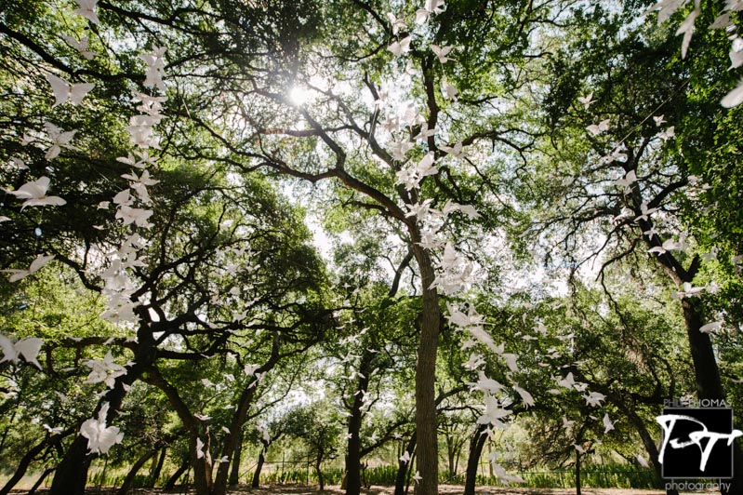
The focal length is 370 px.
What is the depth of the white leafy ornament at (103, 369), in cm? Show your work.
Edges: (88, 367), (125, 367)
True size ≈ 25.9 cm
Size in pixels = 125 - 88 = 37 px
Depth = focal length · true size / size in pixels = 370 · 25.9 / 37 = 259.0 cm
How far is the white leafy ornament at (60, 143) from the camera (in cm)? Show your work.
Edges: (50, 122), (50, 160)
True size ≈ 21.5 cm
Size in pixels = 160 - 122 = 38 px
Depth = focal length · true size / size in pixels = 370 · 21.5 / 38 = 209.3 cm
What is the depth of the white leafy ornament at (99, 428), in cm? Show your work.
Edges: (102, 404), (120, 442)
True size ≈ 23.4 cm
Size in pixels = √((120 - 102)² + (442 - 404)²) = 42 px
Depth = focal length · true size / size in pixels = 370 · 23.4 / 42 = 206.1 cm
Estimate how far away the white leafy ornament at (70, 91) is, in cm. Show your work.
Edges: (45, 76), (93, 88)
True size ≈ 24.4 cm
Size in pixels = √((93 - 45)² + (88 - 76)²) = 49 px
Depth = focal length · true size / size in pixels = 370 · 24.4 / 49 = 184.2 cm
